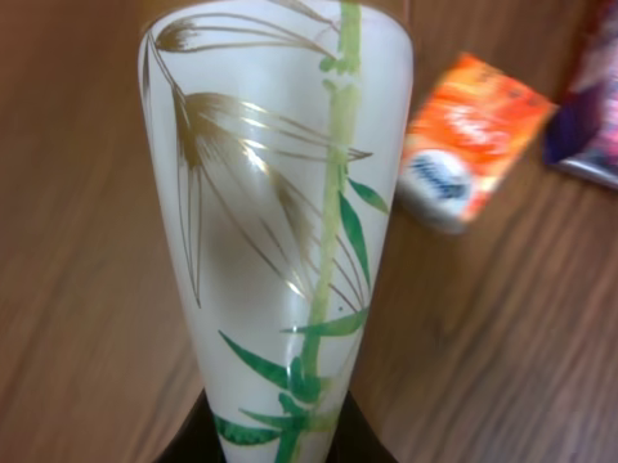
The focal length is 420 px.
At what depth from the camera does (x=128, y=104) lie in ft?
0.800

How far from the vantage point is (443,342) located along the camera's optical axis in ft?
0.712

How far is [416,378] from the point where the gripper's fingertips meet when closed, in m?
0.141

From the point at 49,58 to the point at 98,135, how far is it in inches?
2.56

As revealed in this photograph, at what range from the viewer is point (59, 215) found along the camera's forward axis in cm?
23.6

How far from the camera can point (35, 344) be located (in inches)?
8.92

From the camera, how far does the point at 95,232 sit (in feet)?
0.768

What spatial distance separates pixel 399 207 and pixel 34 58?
0.246m

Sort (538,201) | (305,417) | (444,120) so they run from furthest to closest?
1. (538,201)
2. (444,120)
3. (305,417)

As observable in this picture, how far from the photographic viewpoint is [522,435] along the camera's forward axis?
0.209 metres

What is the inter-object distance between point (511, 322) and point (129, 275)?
204 millimetres

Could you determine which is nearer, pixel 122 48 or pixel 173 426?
pixel 173 426

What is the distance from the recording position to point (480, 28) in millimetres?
239

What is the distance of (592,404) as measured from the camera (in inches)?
8.27

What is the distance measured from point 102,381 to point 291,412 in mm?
201

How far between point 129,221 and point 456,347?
0.622 feet

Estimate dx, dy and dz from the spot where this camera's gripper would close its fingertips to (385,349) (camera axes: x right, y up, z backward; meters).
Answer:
(0.047, -0.026, -0.123)

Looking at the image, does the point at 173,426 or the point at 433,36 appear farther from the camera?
the point at 433,36

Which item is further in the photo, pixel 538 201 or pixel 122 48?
pixel 122 48

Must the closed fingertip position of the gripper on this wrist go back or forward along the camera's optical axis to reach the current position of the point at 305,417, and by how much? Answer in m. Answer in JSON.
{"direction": "back", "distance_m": 0.031}

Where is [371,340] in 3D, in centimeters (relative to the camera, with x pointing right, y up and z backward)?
(3.2, -5.6, -21.9)

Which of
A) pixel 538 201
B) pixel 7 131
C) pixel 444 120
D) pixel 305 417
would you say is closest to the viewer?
pixel 305 417

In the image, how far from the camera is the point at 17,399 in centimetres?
22.3

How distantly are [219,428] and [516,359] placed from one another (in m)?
0.194

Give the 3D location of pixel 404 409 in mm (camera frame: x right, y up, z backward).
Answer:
(48, -89, -213)

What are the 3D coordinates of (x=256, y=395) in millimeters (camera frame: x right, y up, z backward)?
(-8, -26, -65)

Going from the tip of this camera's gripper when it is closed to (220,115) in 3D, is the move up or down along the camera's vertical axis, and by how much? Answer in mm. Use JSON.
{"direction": "up", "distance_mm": 53}
